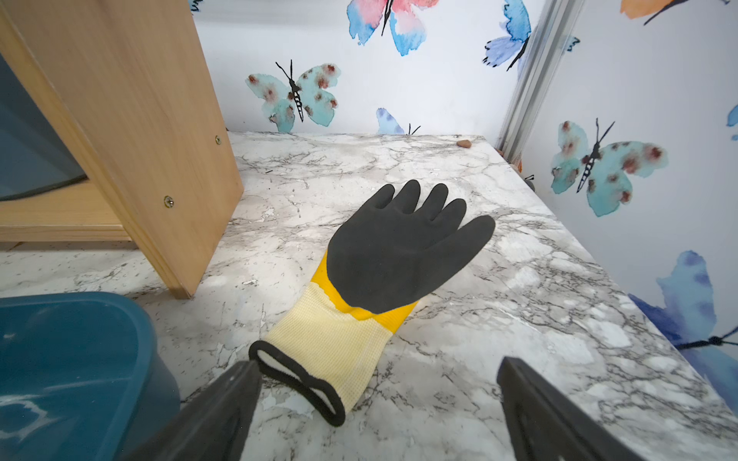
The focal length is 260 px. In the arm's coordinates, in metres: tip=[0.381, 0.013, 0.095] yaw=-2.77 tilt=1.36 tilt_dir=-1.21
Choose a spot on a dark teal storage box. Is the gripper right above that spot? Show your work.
Dark teal storage box: at (90, 392)
Where the gripper would land: (361, 446)
Gap right in the image ≈ -0.163 m
Gap up in the image ≈ 0.019 m
Image right, in the arm's axes = (cos(yaw), sin(yaw)) = (cos(-2.77), sin(-2.77)) = (-0.932, -0.363)
Image up, in the arm's axes = (-sin(yaw), cos(yaw)) = (0.363, -0.932)
Move = gap right × image right + gap up × image up = -0.163 × (-0.932, -0.363) + 0.019 × (0.363, -0.932) = (0.159, 0.041) m
Target = tip + move = (0.381, 0.013) + (0.159, 0.041) = (0.540, 0.054) m
Length of the move = √(0.159² + 0.041²) = 0.164 m
Lined up (within 0.02 m)? 0.164 ≥ 0.02, so no
